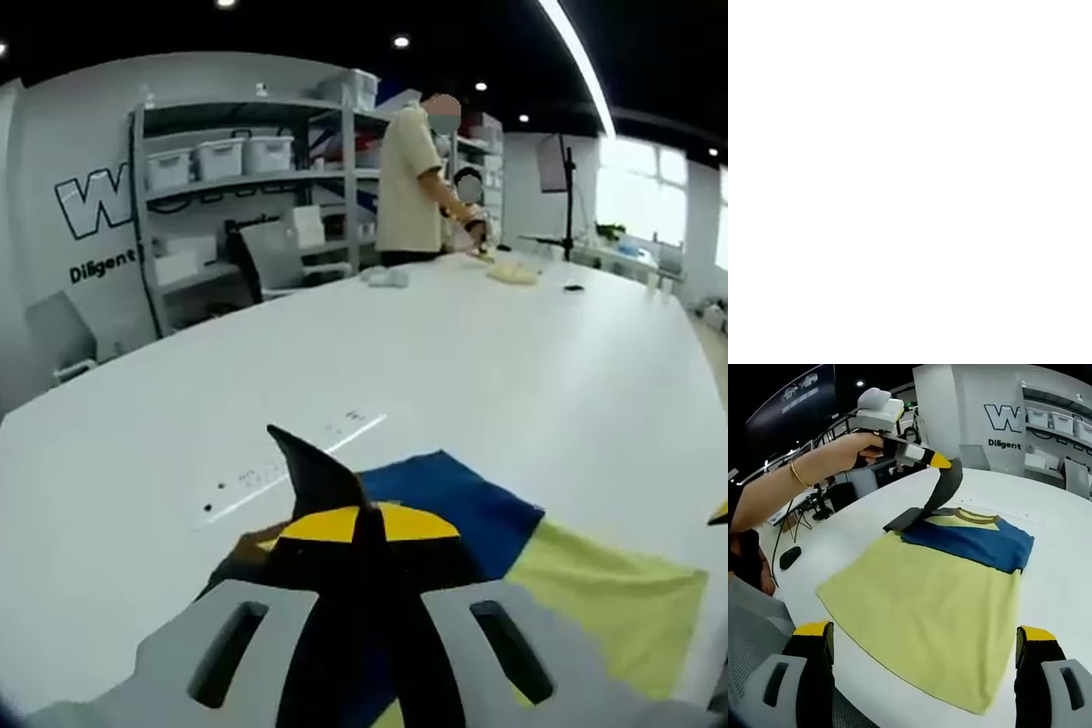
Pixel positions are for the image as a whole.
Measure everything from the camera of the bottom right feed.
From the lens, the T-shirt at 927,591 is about 260 mm away.
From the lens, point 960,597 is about 238 mm away.
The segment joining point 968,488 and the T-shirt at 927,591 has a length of 539 mm.
